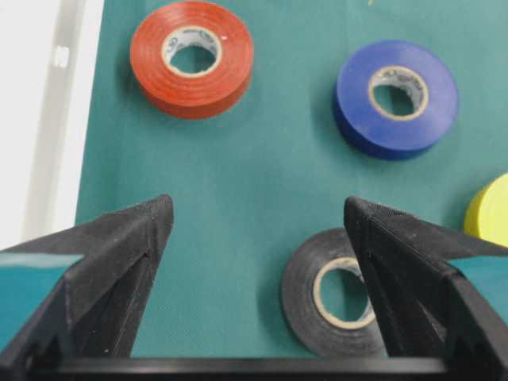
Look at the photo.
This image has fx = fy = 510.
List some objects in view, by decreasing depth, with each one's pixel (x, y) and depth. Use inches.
1. red tape roll: [169, 28]; 12.2 in
2. blue tape roll: [430, 85]; 12.1 in
3. yellow tape roll: [486, 216]; 11.0 in
4. black tape roll: [324, 334]; 10.2 in

